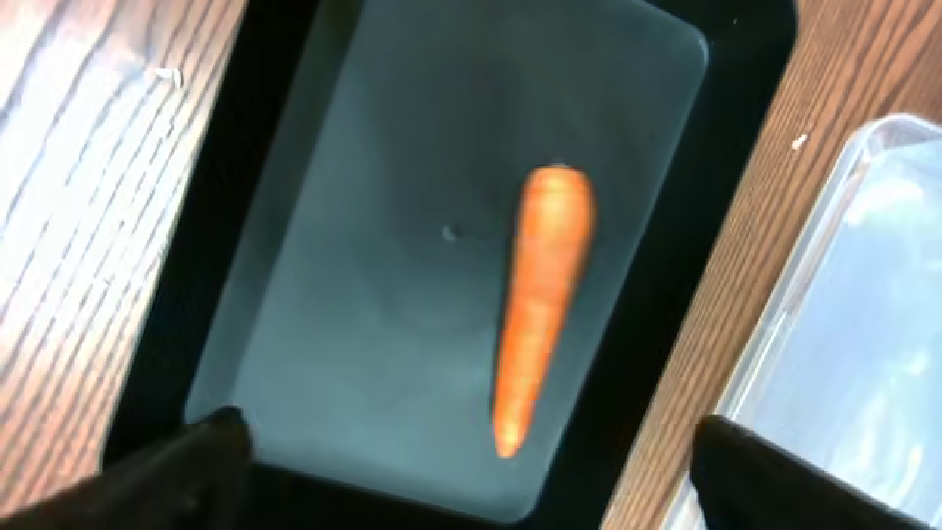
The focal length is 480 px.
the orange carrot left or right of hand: right
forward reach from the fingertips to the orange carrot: 11.0 cm
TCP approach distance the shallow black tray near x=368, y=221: 12.0 cm
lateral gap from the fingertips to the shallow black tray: 4.3 cm to the left
